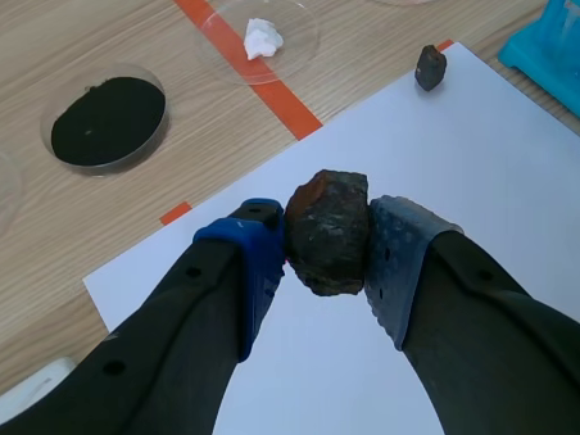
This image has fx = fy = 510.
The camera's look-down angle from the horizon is 62°.
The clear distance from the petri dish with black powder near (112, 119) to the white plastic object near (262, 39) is 6.3 cm.
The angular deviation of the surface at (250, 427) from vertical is 90°.
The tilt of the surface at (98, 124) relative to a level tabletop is 3°.
